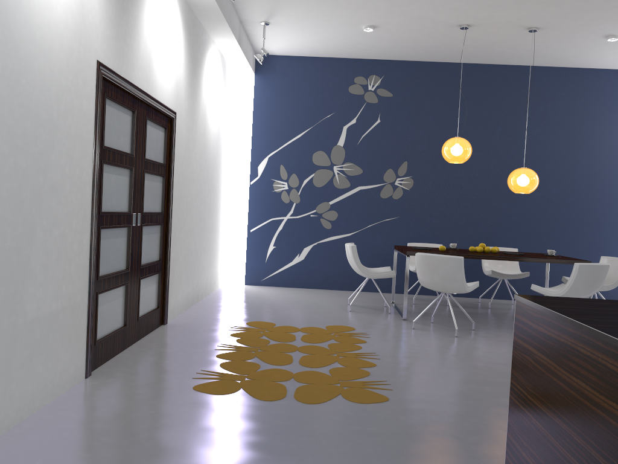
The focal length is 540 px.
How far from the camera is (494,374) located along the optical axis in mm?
4072

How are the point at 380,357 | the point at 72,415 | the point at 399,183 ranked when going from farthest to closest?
the point at 399,183
the point at 380,357
the point at 72,415

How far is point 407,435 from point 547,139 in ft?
21.1

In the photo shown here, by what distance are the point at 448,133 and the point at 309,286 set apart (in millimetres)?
3091

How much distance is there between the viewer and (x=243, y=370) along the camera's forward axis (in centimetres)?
384

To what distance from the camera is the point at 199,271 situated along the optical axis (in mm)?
6500

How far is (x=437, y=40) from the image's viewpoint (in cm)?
702

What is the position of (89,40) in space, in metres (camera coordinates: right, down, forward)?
(-1.36, -1.18, 3.31)

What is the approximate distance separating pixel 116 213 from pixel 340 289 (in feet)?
15.6

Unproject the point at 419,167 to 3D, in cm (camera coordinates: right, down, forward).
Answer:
(166, -98, 804)

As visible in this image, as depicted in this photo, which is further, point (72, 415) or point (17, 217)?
point (72, 415)

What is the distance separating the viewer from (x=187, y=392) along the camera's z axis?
3.34m

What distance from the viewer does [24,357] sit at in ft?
9.08

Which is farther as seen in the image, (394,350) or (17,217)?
(394,350)

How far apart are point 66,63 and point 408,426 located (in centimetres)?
281

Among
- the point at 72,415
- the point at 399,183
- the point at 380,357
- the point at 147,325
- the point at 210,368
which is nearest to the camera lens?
the point at 72,415

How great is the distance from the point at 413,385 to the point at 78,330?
2.24 meters

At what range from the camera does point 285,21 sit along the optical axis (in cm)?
662

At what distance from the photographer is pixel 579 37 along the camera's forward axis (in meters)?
6.65

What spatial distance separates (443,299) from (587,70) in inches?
157

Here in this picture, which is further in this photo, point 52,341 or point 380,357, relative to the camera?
point 380,357

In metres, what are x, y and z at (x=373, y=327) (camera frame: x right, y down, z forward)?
(0.67, 0.99, 5.56)

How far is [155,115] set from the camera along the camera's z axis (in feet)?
15.3
